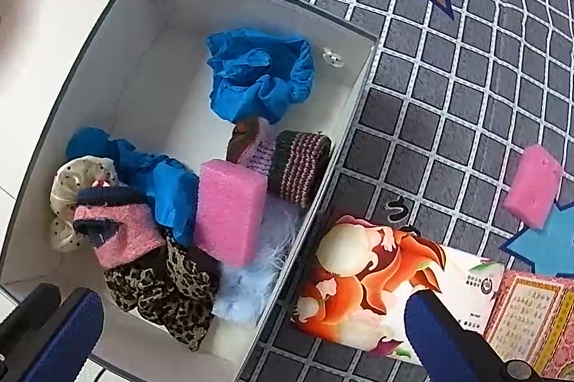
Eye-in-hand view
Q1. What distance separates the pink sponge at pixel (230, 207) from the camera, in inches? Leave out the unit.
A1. 9.7

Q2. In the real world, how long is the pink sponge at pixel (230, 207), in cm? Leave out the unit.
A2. 7.2

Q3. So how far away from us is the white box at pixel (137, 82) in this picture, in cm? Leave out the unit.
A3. 33.5

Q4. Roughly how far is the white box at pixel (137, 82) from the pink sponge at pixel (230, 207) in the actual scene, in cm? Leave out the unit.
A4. 17.6

